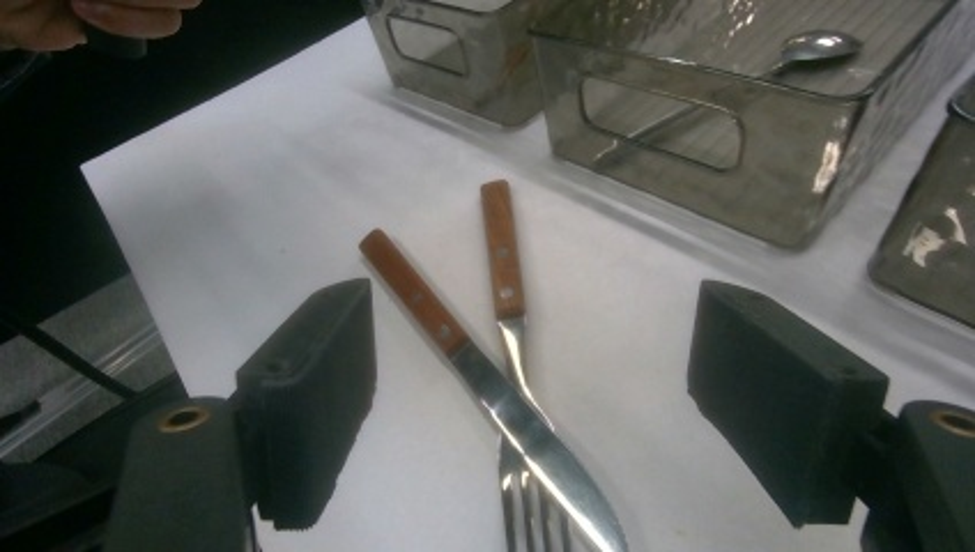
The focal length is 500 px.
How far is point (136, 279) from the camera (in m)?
0.314
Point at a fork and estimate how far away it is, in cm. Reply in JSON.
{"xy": [539, 523], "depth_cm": 17.1}
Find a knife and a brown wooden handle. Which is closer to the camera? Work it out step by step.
Knife: at (553, 465), depth: about 17.9 cm
Brown wooden handle: at (408, 284), depth: about 24.5 cm
Compare the depths: 17.9 < 24.5
Answer: knife
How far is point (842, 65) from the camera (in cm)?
29.5
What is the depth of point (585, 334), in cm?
21.6
